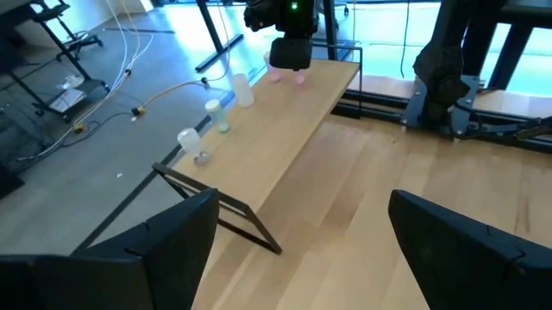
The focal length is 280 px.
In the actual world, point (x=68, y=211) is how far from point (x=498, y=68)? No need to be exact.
108 inches.

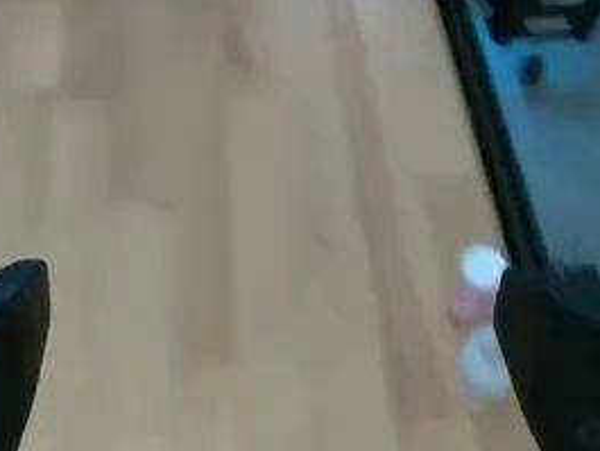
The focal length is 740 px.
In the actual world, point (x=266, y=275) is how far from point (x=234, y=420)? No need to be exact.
4 inches.

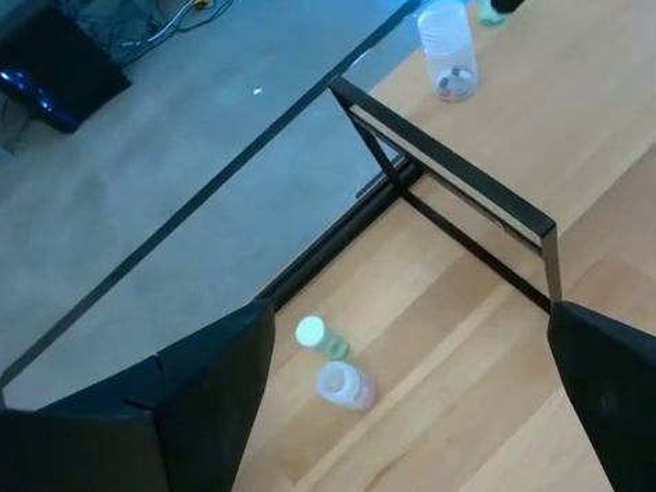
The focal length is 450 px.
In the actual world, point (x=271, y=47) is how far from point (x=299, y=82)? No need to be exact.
14 inches.

